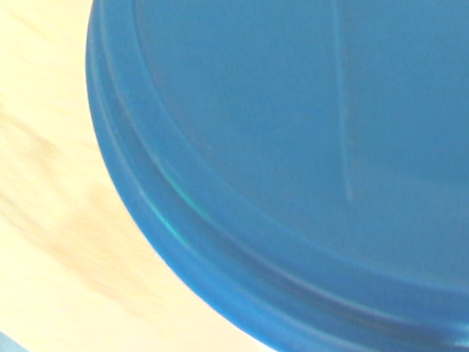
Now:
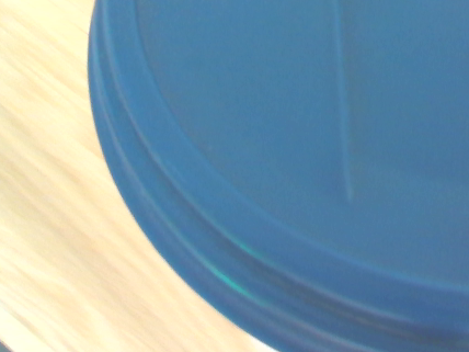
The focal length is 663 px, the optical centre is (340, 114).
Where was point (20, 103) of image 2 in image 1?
out of view
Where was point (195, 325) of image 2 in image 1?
[21, 172]
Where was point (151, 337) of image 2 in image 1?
out of view
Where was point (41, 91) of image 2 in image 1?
out of view
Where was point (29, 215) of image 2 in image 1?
out of view
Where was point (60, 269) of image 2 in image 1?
out of view
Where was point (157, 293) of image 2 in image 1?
out of view
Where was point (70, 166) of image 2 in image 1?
out of view
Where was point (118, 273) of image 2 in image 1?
out of view
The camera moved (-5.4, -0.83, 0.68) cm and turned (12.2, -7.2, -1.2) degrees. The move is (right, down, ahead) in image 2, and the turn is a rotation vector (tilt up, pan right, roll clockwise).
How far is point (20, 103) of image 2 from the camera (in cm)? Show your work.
In image 1: out of view, so can't triangulate
Estimated depth ~ 42.3 cm
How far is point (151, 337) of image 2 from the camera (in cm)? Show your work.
In image 1: out of view, so can't triangulate
Estimated depth ~ 39.2 cm
